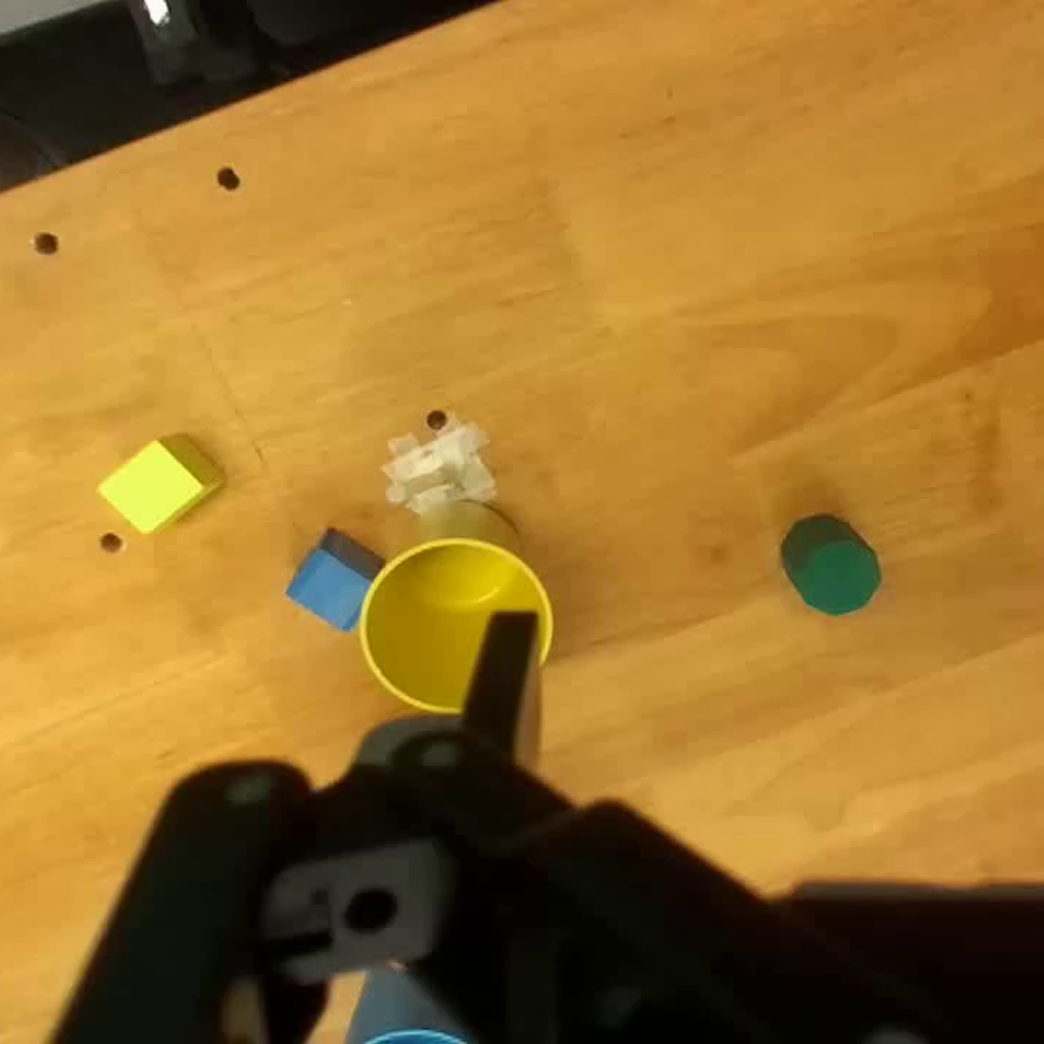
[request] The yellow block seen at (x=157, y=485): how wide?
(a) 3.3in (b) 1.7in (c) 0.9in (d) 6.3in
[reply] b
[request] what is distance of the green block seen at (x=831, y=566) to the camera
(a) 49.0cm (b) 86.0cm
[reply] a
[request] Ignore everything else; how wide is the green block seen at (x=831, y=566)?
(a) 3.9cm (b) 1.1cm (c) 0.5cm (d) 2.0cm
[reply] a
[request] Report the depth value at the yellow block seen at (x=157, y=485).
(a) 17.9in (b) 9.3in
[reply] a
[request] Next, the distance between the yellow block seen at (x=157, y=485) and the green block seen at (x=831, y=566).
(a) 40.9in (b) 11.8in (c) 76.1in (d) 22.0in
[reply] b
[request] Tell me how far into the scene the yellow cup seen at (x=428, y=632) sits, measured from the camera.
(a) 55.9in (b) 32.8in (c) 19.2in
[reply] c
